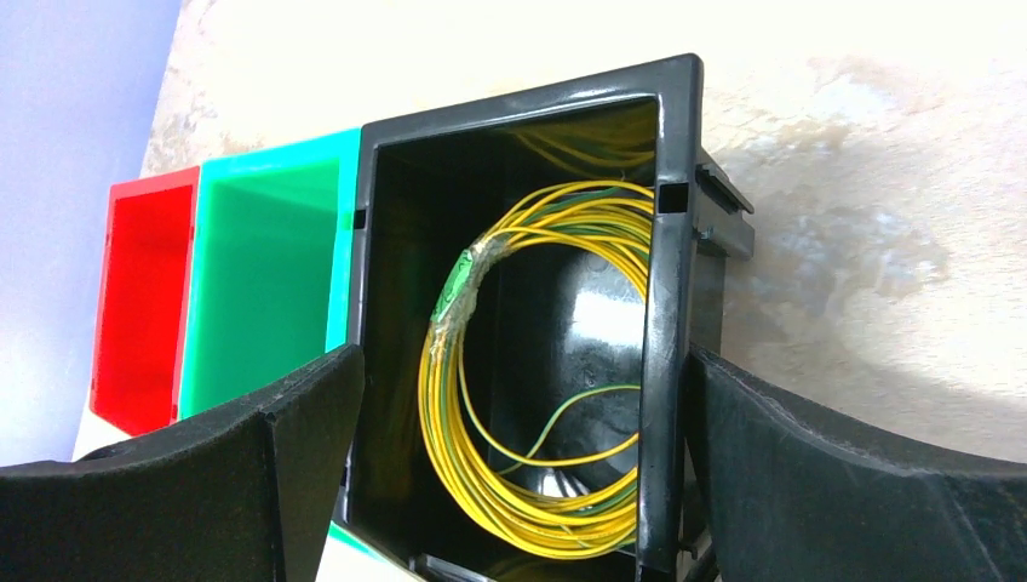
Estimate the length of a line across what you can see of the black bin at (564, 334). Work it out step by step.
Physical size ≈ 12.7 cm
Edge pixels: (351, 301), (719, 325)
Size in the image = √((719 - 351)² + (325 - 301)²) = 369 px
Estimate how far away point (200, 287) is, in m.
0.255
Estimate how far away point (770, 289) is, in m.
0.183
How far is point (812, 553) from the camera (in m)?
0.079
